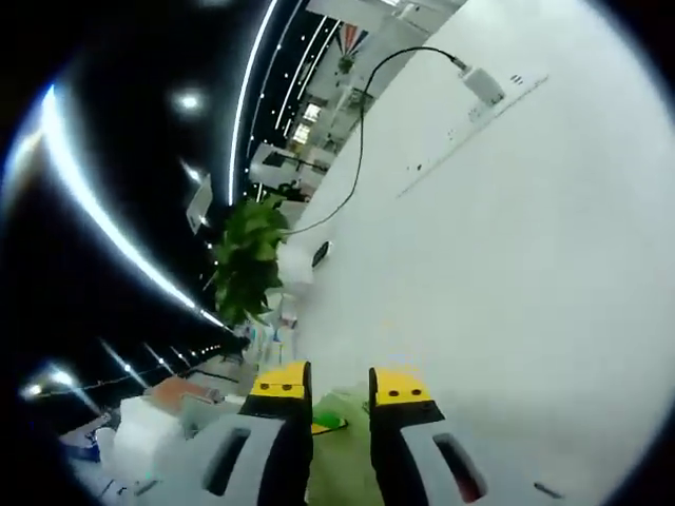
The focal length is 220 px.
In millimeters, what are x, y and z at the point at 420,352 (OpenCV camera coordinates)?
(69, 92, 202)

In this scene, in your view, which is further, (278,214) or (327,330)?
(278,214)

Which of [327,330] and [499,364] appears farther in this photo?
[327,330]

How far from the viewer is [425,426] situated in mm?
55

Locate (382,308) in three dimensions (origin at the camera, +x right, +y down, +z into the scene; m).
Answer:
(0.041, 0.064, 0.290)

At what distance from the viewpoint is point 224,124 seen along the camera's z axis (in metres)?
3.159

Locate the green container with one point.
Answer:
[339,475]

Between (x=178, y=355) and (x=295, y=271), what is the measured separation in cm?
523.3

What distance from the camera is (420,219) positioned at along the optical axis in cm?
27.2

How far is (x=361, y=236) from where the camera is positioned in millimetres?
432

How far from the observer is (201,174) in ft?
10.754

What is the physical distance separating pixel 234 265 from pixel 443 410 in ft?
1.715

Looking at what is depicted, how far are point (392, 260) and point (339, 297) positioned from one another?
173mm

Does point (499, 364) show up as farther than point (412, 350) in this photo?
No

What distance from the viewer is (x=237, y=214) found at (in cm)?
52.0

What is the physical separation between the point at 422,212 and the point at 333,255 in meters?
0.318

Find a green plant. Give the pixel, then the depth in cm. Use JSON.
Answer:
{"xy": [249, 263], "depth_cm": 51.3}

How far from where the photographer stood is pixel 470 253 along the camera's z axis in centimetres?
18.3

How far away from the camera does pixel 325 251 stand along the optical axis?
1.932 ft
